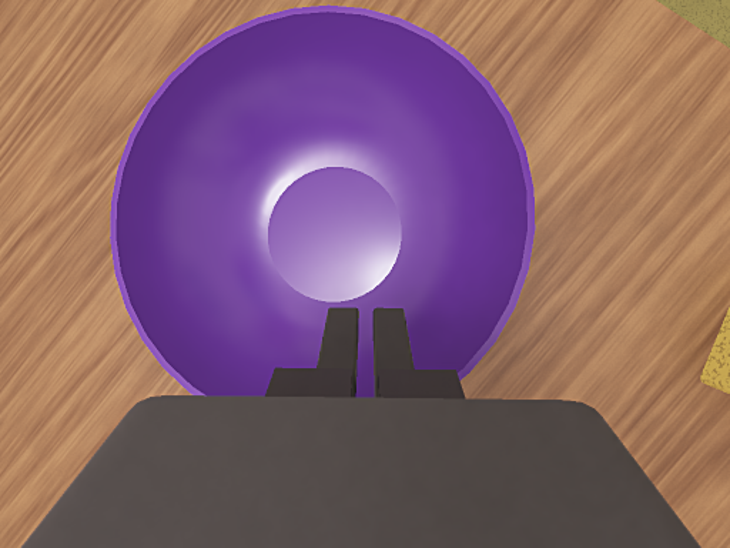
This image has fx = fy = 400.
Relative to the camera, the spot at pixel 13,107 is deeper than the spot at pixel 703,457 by 5.5 centimeters.
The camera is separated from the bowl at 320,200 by 23.1 centimeters.
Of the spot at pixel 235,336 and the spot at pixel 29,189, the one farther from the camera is the spot at pixel 29,189.
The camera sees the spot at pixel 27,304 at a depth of 25.3 centimeters.
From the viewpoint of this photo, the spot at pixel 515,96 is 22.5 centimeters away.
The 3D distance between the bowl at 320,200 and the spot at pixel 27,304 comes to 19.9 centimeters.
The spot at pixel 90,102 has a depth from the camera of 25.5 centimeters.
